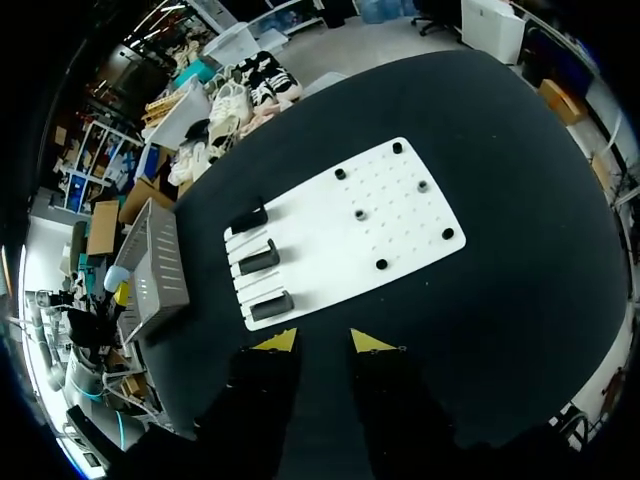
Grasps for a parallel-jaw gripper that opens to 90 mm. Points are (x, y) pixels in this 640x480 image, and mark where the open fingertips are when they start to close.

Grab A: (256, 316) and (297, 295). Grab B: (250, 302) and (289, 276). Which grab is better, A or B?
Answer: A

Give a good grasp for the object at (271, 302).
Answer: [[269, 291], [282, 323]]

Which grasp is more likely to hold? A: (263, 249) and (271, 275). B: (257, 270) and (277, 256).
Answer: A

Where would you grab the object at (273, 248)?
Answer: [[261, 248], [272, 277]]

